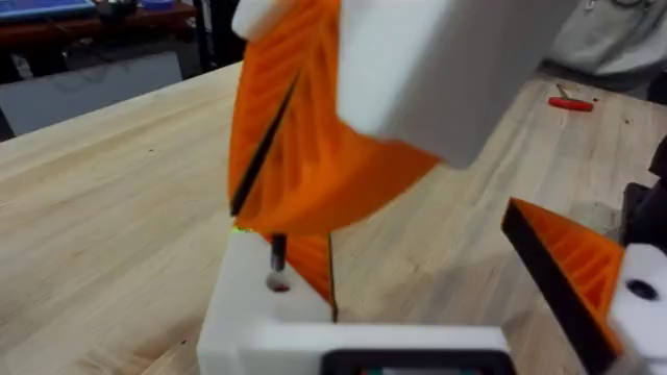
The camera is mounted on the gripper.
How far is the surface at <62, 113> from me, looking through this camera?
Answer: 53.2 inches
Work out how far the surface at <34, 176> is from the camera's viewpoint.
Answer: 17.6 inches
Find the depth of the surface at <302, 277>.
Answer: 5.1 inches
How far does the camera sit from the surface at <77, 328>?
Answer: 11.9 inches
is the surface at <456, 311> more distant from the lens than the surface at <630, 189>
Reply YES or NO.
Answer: NO
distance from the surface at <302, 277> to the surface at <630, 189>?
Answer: 20.9 inches
